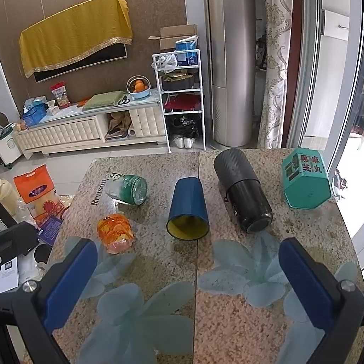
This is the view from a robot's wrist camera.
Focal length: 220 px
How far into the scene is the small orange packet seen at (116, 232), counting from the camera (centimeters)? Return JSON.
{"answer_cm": 37.4}
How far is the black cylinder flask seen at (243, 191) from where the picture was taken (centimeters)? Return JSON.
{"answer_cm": 39.3}
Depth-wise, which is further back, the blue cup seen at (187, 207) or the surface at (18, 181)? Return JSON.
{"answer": "surface at (18, 181)"}
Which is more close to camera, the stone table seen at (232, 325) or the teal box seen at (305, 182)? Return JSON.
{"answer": "stone table"}
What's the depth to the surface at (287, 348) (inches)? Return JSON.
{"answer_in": 9.3}
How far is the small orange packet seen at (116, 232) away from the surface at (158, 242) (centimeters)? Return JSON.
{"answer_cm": 8.9}
